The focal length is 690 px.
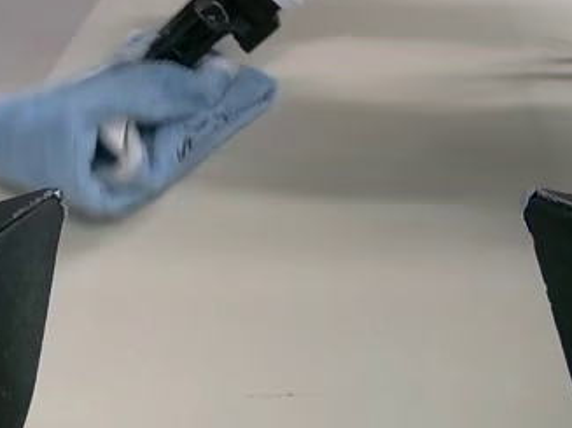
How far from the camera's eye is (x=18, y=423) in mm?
81

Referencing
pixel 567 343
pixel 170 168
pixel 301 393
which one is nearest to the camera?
pixel 567 343

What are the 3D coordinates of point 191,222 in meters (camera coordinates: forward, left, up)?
(0.360, 0.050, -0.004)

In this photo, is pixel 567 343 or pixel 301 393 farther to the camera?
pixel 301 393

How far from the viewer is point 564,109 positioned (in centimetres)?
38.9

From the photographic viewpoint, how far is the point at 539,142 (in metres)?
0.373

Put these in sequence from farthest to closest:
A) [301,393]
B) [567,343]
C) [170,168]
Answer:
[170,168], [301,393], [567,343]

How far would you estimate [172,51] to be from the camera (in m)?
0.407

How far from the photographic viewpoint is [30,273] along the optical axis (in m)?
0.087

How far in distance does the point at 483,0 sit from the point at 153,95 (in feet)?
0.818

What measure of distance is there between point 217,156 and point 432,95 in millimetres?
132

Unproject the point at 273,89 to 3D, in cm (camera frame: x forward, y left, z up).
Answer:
(43.5, 0.8, 7.9)

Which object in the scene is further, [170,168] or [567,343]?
[170,168]

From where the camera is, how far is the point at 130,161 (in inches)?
14.17

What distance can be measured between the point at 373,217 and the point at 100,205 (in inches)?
5.48

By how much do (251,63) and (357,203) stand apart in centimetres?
16.0

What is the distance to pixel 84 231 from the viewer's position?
0.368 m

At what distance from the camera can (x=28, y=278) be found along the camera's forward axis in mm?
86

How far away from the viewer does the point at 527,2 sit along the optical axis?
471 mm

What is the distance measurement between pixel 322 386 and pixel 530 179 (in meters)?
0.157

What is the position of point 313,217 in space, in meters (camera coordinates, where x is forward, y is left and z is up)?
(0.353, -0.013, -0.001)

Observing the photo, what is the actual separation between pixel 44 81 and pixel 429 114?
0.910 ft
